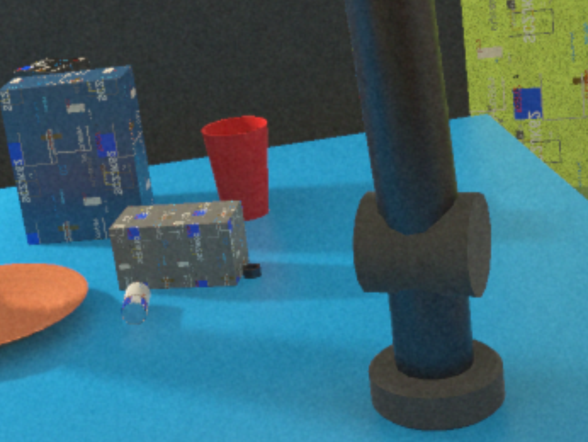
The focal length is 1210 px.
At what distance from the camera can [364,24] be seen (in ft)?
2.814

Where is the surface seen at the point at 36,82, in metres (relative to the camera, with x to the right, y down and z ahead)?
(-0.309, -0.167, 1.432)

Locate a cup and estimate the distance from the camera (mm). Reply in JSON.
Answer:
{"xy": [240, 162], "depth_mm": 1440}

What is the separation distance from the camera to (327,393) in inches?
41.13

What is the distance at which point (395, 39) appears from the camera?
33.67 inches

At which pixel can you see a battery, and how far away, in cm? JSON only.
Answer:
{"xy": [135, 303], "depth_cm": 121.3}

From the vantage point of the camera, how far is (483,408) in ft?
3.177

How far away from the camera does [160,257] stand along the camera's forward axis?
1.289m

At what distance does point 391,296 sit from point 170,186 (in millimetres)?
722

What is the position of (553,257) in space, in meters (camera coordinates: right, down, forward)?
(0.263, 0.037, 1.265)

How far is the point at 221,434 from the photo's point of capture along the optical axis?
998 millimetres

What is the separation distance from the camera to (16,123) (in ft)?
4.683

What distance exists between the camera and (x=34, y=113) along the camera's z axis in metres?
1.421

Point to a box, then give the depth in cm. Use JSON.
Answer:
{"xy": [75, 152], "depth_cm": 143.4}

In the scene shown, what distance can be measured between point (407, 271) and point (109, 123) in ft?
1.935
